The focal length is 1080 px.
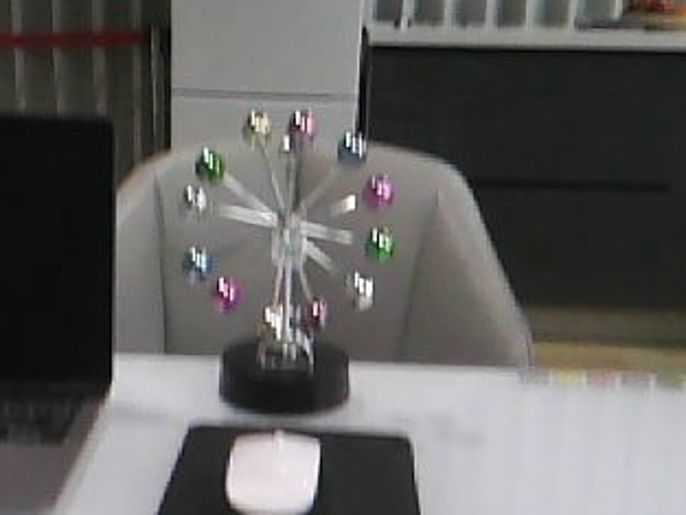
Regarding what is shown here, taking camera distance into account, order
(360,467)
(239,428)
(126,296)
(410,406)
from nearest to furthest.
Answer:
1. (360,467)
2. (239,428)
3. (410,406)
4. (126,296)

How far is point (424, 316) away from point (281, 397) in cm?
26.2

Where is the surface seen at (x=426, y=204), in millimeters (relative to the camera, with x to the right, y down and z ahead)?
(80, -51, 1067)

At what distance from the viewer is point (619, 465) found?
76.6 centimetres

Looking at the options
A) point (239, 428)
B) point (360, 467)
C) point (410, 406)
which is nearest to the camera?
point (360, 467)

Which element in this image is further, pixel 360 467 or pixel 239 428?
pixel 239 428

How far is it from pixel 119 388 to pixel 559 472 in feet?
1.13

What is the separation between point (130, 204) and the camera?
103.0 cm

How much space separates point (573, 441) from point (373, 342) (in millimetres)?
300

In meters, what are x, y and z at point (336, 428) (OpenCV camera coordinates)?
(-0.005, 0.127, 0.799)

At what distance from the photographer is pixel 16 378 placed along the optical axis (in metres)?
0.83

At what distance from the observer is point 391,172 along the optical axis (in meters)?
1.09

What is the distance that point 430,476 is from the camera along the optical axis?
0.73 m

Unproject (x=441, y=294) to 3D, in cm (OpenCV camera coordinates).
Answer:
(9.2, 3.5, 102.9)

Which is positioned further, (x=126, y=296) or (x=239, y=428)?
(x=126, y=296)

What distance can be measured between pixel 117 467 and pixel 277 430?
13.1 cm

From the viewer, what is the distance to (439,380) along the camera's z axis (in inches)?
35.95

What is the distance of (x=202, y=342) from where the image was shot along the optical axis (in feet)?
3.57

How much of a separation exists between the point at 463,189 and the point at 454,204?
3.9 centimetres

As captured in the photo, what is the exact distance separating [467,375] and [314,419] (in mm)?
169

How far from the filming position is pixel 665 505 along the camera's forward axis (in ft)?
2.33

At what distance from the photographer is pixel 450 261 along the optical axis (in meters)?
1.03
